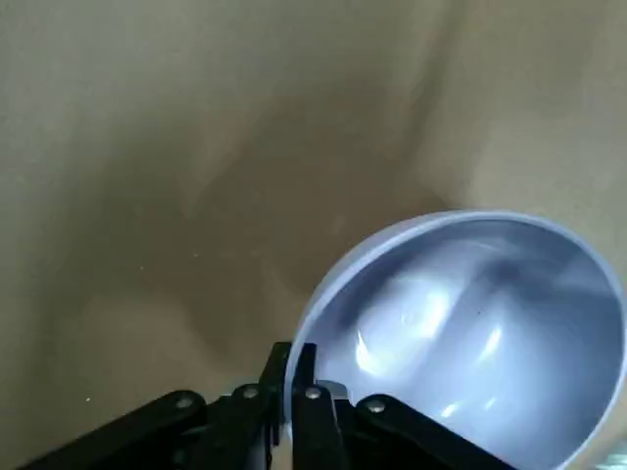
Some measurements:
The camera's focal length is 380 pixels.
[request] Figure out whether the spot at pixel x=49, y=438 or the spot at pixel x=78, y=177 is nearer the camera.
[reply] the spot at pixel x=78, y=177
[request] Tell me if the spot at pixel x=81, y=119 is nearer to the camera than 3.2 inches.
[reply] no
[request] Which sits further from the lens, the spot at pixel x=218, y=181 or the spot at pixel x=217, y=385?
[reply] the spot at pixel x=217, y=385
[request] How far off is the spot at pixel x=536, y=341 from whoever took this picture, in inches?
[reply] 6.8 inches
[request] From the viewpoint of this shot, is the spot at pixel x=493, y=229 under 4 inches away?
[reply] no
